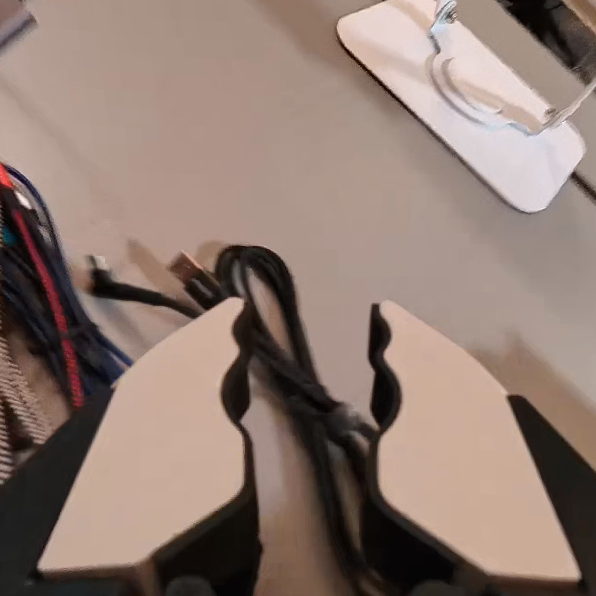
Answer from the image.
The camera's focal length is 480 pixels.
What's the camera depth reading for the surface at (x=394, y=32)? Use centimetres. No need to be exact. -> 44 cm
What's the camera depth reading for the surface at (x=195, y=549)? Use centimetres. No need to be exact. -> 6 cm
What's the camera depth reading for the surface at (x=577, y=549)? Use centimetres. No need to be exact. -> 6 cm
